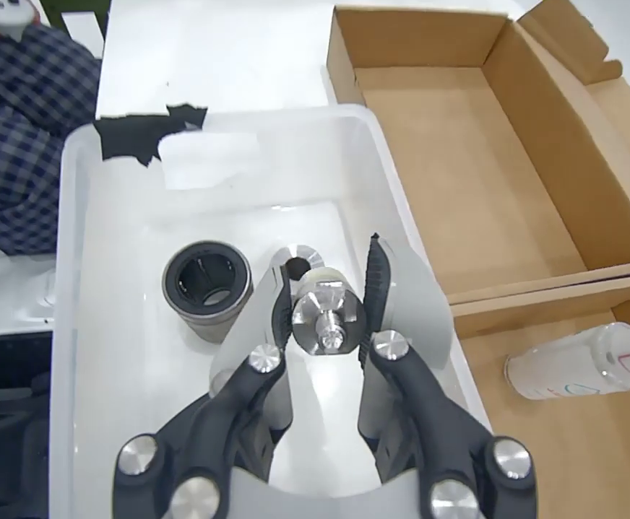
1. Depth comparison between the spot at column 123, row 176 and the spot at column 574, row 265: which is farther?
The spot at column 574, row 265 is the farther one.
2. Give the depth of the spot at column 344, row 50 relative to the camera. Roughly is fine.
33 centimeters, roughly.
3. Which is further off, the spot at column 13, row 51 or the spot at column 149, row 105?
The spot at column 13, row 51 is further away.
4. Which is the more faraway one, the spot at column 76, row 0 or the spot at column 173, row 163?
The spot at column 76, row 0 is farther.
5. how far apart the spot at column 76, row 0 and the spot at column 574, row 265
Roughly is fine.
Around 95 centimeters.
